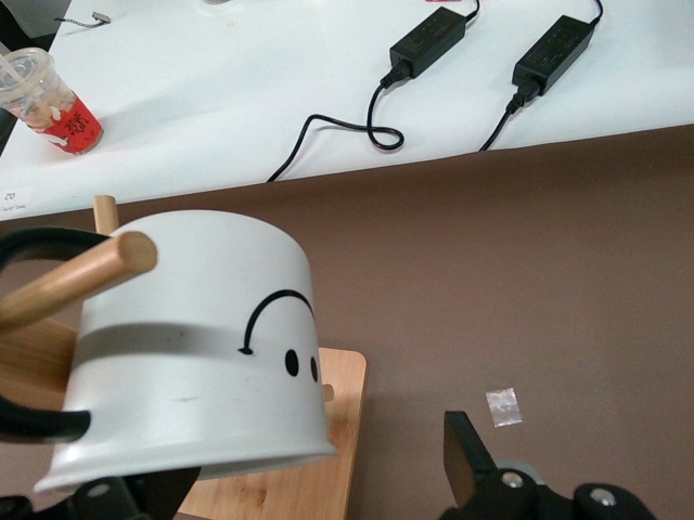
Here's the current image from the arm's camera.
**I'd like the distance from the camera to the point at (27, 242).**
~117 millimeters.

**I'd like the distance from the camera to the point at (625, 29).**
~542 millimeters.

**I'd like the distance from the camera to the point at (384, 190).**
~486 millimeters.

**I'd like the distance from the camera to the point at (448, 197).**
~467 millimeters.

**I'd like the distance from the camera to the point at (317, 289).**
~444 millimeters.

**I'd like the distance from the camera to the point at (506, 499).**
~97 millimeters.

